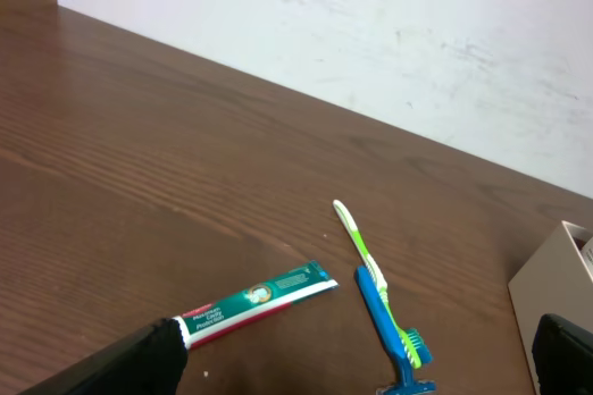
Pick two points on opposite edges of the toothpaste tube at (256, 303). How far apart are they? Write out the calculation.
True size ~ 2.1 cm
Opposite edges: (250, 288), (262, 316)
Size in pixels = sqrt((262 - 250)**2 + (316 - 288)**2) = 30 px
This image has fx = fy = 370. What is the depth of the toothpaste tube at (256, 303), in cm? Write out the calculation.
Distance from the camera = focal length * true size / size in pixels = 370 * 2.1 / 30 = 25.9 cm
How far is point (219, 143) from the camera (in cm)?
42.0
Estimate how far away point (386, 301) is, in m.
0.303
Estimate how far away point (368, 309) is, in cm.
30.2
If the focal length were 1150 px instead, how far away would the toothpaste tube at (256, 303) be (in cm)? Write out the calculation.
Distance from the camera = focal length * true size / size in pixels = 1150 * 2.1 / 30 = 80.5 cm
